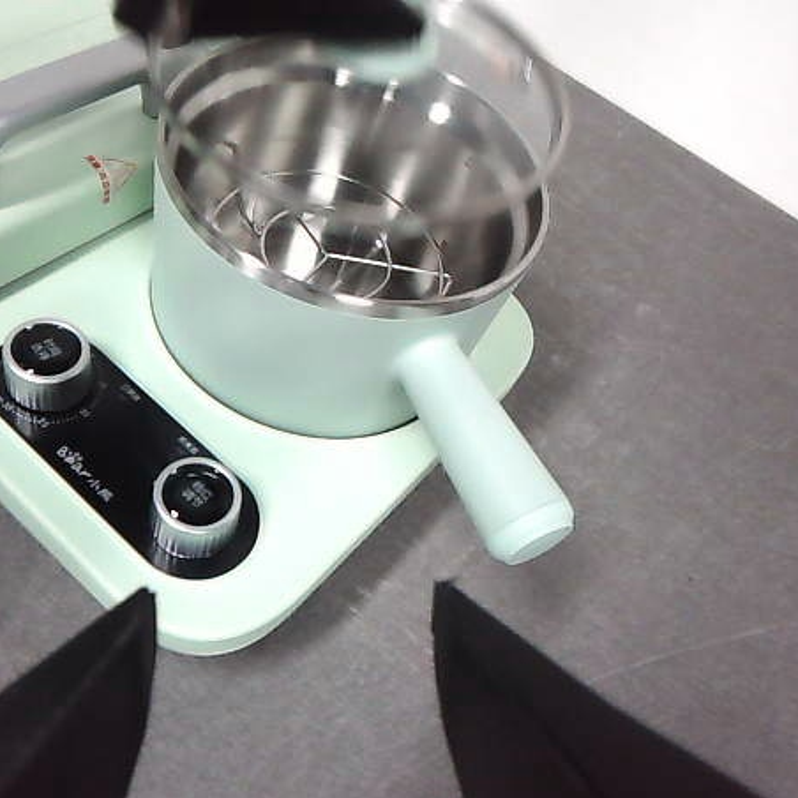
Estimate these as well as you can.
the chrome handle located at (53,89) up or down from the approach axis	up
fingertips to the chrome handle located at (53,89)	10.6 inches
